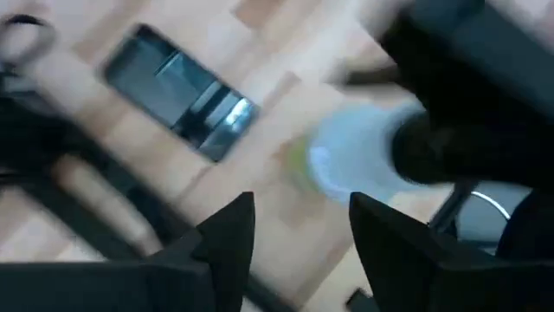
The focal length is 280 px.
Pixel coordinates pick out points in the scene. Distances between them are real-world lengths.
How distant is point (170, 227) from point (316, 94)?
23.0 cm

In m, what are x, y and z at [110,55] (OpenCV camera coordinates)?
(-0.177, -0.108, 0.291)

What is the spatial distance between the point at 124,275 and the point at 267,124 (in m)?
0.306

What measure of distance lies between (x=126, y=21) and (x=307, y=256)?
0.340 m

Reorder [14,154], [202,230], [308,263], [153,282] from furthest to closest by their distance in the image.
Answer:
[308,263], [14,154], [202,230], [153,282]

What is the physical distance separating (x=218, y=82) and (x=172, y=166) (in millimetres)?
107

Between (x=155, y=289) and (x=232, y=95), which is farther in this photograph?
(x=232, y=95)

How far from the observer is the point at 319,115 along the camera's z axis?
0.353 m

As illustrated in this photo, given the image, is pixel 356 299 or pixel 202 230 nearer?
pixel 202 230

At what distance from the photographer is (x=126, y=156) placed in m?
0.300

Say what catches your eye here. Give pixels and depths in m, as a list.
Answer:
- black phone (179, 94): 0.304 m

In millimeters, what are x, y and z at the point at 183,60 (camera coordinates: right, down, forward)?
(-104, -107, 305)

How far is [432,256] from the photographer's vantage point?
0.199 feet

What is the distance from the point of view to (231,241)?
0.073 metres

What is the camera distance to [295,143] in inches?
13.66

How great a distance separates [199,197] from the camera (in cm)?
32.2

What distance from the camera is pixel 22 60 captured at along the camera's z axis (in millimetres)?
272

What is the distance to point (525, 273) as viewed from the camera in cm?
3.8
